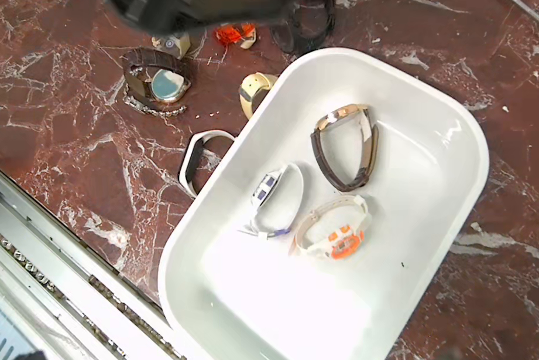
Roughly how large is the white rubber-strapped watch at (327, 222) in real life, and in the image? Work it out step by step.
Actual size ≈ 5.1 cm
Opposite edges: (307, 215), (364, 235)
Apparent size = √((364 - 307)² + (235 - 215)²) = 60 px
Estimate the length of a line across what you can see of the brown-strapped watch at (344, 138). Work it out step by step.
Actual size ≈ 6.4 cm
Opposite edges: (333, 110), (362, 185)
Apparent size = √((362 - 333)² + (185 - 110)²) = 80 px
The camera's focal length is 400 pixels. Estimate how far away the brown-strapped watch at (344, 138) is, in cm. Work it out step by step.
Distance = focal length · actual size / apparent size = 400 · 6.4 / 80 = 32.0 cm
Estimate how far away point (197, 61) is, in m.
0.431
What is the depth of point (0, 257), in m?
0.412
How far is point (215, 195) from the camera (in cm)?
32.1
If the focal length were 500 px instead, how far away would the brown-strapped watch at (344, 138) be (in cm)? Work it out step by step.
Distance = focal length · actual size / apparent size = 500 · 6.4 / 80 = 40.0 cm
